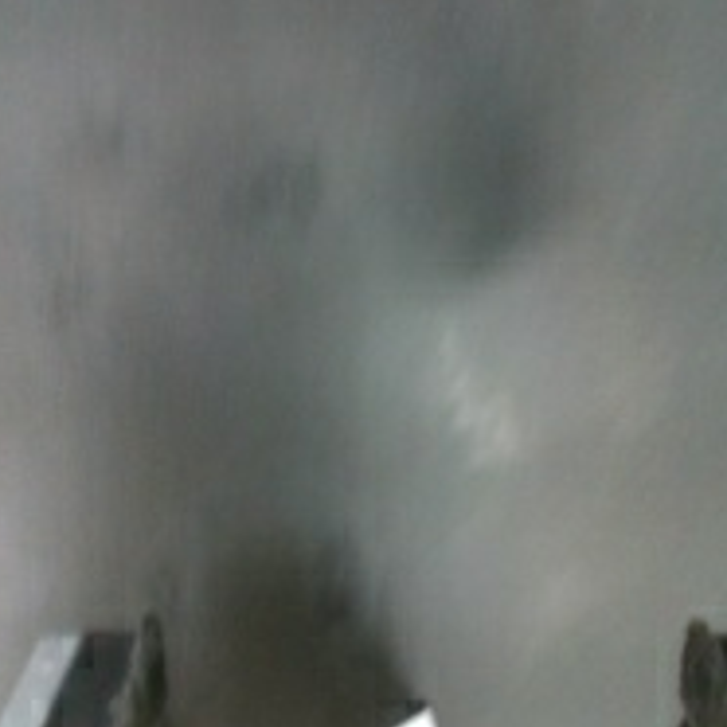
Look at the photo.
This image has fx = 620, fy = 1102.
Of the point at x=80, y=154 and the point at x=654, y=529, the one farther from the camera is the point at x=654, y=529.
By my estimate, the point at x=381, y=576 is 12 cm from the camera.
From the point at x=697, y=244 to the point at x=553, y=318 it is 3 cm.
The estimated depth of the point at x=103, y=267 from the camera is 9 cm.
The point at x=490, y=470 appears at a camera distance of 12 cm.
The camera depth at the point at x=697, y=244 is 11 cm.
